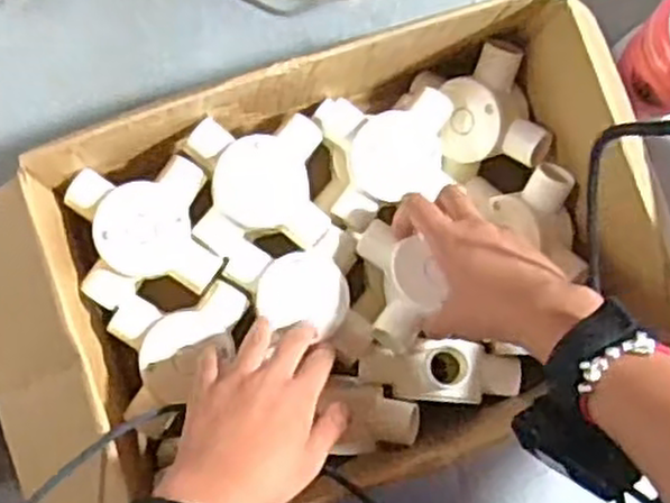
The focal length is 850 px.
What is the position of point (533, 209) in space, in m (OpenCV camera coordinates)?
(0.145, -0.031, 0.621)

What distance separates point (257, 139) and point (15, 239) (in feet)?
0.573

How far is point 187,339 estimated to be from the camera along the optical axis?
574 mm

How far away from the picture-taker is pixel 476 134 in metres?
0.635

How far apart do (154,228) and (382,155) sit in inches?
6.65

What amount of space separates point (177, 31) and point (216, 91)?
0.177 m

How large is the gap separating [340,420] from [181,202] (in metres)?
0.188

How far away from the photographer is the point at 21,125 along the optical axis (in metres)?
0.660

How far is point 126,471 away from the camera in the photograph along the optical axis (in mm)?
506

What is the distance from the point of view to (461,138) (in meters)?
0.644

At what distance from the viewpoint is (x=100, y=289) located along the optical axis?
582 mm

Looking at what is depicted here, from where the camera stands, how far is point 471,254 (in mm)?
521

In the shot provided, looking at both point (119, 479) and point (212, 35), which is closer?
point (119, 479)

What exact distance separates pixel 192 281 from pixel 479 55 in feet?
0.886

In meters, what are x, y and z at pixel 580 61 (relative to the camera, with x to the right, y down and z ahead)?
(0.163, -0.127, 0.569)

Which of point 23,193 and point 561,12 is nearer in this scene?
point 23,193

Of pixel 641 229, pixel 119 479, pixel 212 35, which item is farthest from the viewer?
pixel 212 35

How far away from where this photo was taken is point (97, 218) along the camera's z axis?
0.569m

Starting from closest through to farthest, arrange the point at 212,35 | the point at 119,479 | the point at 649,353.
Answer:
the point at 649,353
the point at 119,479
the point at 212,35

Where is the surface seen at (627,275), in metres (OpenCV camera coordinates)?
(0.198, 0.016, 0.579)

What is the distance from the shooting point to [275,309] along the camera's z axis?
0.588 m

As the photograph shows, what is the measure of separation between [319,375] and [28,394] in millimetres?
193
